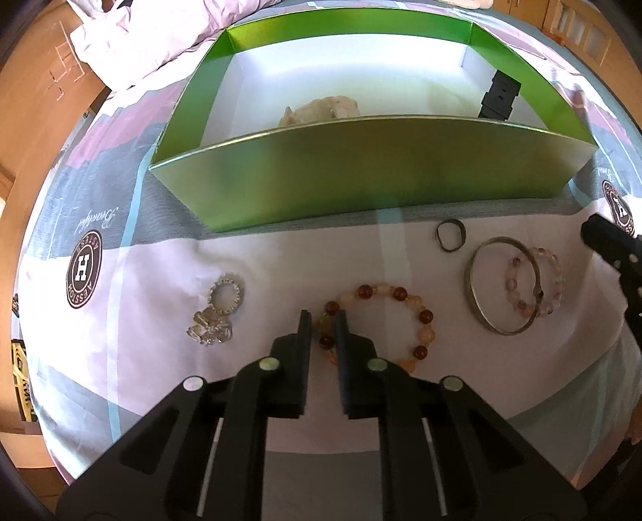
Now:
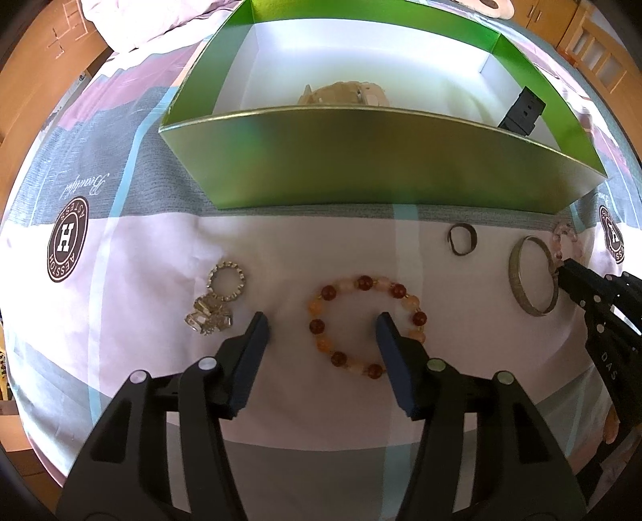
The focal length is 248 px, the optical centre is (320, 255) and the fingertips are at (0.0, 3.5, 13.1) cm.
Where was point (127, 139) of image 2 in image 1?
[132, 174]
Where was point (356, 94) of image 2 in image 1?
[329, 110]
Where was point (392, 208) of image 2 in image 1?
[376, 214]
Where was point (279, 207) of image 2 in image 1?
[269, 225]
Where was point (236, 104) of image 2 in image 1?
[226, 133]
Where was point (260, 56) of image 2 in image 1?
[245, 84]
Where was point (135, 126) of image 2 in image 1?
[137, 162]
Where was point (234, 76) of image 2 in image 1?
[220, 107]
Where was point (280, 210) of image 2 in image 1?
[270, 227]
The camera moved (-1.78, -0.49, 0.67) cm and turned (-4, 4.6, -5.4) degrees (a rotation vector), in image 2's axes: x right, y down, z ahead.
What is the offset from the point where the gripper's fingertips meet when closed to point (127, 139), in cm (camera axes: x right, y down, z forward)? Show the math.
Same point in image 1: (132, 174)
Lens distortion: too large to triangulate
Depth ≈ 15.8 cm
Right of the camera ≈ -18.0 cm
Down from the camera ≈ -10.8 cm
From the fingertips = (right, down, depth) - fingertips = (-18.0, -10.8, 15.8) - (0.0, 3.5, 13.1) = (-18.0, -14.3, 2.7) cm
Would the fingertips close on that exact spot? no
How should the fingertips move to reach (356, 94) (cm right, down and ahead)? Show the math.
Same point in image 1: (329, 110)
Lens distortion: large, but it has little effect on this depth
Corrected for the turn = (329, 110) rotated by (4, -4.6, 5.4) degrees = (324, 87)
Disparity in x = 324 - 356 = -32 px
Pixels from centre = 324 - 320 = 4 px
Depth = (focal length · move right - pixels from centre · move ahead) / disparity = (248 · (-1.78) - 4 · 0.67) / (-32) = (-441.44 - 2.68) / (-32) = -444.12 / (-32) = 13.9 cm
Right of the camera ≈ 2.4 cm
Down from the camera ≈ -10.7 cm
From the fingertips = (right, down, depth) - fingertips = (2.4, -10.7, 13.9) - (0.0, 3.5, 13.1) = (2.4, -14.2, 0.8) cm
Would the fingertips close on that exact spot? no
